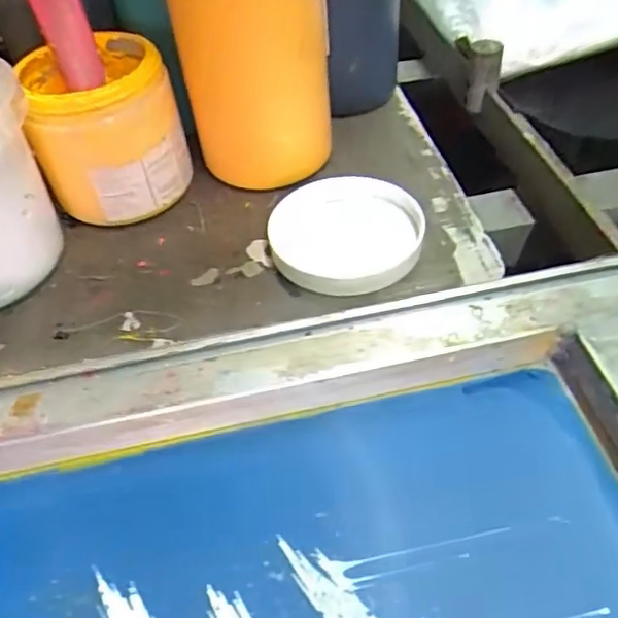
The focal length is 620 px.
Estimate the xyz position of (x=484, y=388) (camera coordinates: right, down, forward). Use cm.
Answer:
(8.7, 3.9, 30.4)

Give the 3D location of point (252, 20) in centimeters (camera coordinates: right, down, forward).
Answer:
(-3.6, -18.6, 39.7)

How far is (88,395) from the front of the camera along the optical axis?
29.3cm

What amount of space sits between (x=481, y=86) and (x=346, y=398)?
0.303m

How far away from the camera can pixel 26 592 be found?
255 mm

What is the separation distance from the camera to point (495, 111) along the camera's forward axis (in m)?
0.464

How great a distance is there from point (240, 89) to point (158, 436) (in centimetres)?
30.9

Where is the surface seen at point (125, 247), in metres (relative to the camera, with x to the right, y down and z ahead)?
(-0.120, -0.040, 0.402)

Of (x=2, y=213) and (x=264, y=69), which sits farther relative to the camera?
(x=264, y=69)

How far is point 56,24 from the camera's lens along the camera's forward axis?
0.379m

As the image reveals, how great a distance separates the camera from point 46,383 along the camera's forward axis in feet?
0.990

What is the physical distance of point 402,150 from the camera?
453 mm

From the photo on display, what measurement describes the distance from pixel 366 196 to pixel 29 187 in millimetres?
206

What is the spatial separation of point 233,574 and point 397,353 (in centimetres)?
12.0

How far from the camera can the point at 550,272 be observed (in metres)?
0.323

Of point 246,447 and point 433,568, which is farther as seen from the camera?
point 246,447

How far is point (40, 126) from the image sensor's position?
1.163ft

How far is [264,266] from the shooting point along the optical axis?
0.377 meters

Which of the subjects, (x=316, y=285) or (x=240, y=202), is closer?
(x=316, y=285)

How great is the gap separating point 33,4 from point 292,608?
36.9 cm

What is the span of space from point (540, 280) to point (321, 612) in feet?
0.633

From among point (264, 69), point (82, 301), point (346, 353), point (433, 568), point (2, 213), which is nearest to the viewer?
point (433, 568)

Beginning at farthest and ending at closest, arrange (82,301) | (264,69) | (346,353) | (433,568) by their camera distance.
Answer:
(264,69)
(82,301)
(346,353)
(433,568)
